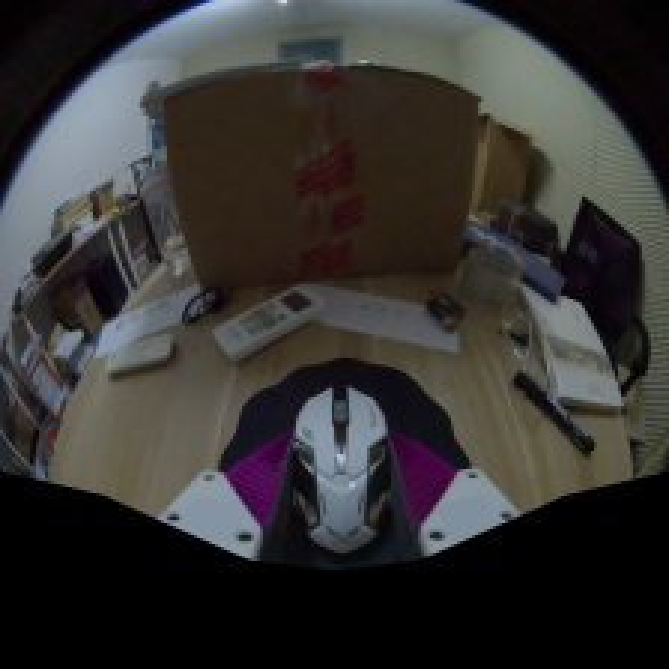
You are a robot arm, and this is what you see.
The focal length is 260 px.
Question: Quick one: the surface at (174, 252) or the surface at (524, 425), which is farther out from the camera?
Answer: The surface at (174, 252)

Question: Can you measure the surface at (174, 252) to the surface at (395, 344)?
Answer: 17in

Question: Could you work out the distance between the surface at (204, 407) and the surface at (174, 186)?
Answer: 11in

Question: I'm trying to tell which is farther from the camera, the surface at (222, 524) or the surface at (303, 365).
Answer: The surface at (303, 365)

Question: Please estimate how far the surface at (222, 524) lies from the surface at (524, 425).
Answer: 10in

